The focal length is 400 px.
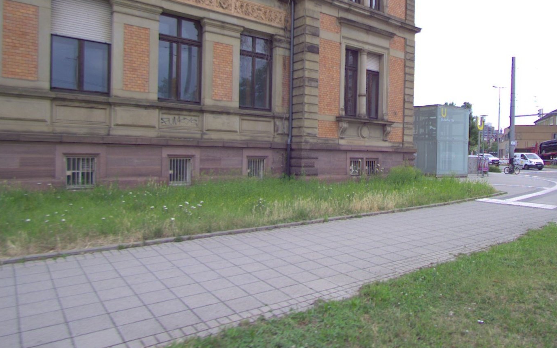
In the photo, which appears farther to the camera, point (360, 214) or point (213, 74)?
point (213, 74)

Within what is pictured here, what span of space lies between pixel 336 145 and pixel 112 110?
24.0ft

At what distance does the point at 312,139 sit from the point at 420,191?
4414 millimetres

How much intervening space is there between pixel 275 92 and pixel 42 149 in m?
7.05

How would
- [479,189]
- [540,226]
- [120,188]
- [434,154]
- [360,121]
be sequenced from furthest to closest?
[434,154] > [360,121] > [479,189] > [120,188] > [540,226]

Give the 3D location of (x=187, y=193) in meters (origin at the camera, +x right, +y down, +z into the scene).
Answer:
(-2.02, 0.41, 9.32)

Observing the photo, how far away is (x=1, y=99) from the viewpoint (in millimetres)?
10050

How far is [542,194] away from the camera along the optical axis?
515 inches

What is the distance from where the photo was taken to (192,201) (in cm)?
880

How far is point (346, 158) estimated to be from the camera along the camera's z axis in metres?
15.0

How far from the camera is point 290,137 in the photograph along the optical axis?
14.4 metres

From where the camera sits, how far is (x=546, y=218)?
816 cm

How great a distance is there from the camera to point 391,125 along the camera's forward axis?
52.4 feet

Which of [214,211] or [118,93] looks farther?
[118,93]

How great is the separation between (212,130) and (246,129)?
1265 millimetres

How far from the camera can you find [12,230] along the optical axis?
603 cm

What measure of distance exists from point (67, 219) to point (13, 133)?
460 centimetres

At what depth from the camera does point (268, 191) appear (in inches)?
386

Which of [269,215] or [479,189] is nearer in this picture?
[269,215]

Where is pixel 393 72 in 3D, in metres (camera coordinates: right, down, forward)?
(4.80, -4.07, 16.30)

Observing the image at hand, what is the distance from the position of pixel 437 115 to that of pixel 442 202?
14110mm

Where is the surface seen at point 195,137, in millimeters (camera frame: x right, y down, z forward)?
(-2526, -1084, 12669)

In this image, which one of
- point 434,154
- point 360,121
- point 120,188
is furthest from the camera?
point 434,154
